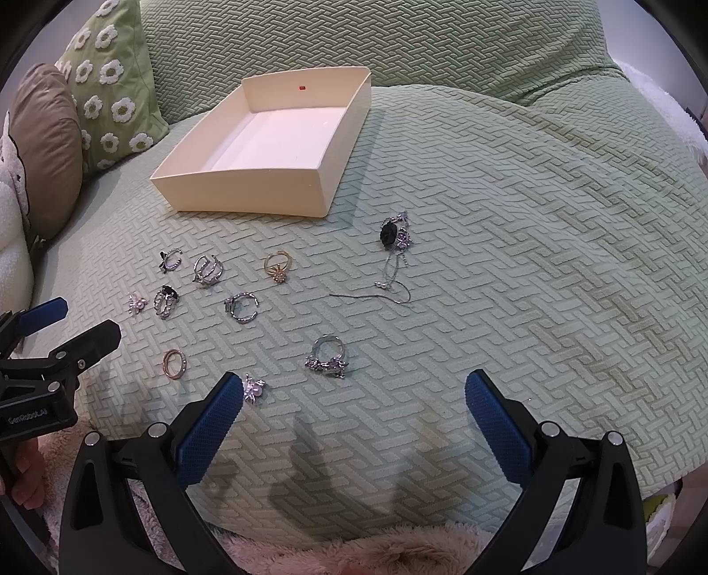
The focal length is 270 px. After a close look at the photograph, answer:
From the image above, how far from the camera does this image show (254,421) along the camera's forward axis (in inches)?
5.78

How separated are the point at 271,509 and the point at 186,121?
0.55m

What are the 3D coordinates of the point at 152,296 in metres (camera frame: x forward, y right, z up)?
(0.189, -0.172, -0.002)

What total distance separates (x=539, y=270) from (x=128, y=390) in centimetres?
33.3

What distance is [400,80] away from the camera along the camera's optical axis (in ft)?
1.00

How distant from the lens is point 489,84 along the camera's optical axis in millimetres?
278

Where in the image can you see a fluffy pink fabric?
(398, 553)

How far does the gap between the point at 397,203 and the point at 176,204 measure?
0.21 metres

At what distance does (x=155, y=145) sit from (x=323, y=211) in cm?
39.9

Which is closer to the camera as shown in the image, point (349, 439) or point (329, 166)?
point (349, 439)

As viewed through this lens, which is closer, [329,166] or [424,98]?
[329,166]

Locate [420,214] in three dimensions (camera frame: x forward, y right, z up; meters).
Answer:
(0.198, 0.052, 0.061)

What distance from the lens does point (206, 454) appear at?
7.2 cm

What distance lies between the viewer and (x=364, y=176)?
8.66 inches

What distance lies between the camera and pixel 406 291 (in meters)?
0.17

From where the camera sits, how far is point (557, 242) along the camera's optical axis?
0.535 ft

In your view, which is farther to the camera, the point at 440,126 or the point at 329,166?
the point at 440,126

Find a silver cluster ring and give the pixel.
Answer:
(328,356)

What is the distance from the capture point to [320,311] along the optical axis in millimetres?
172
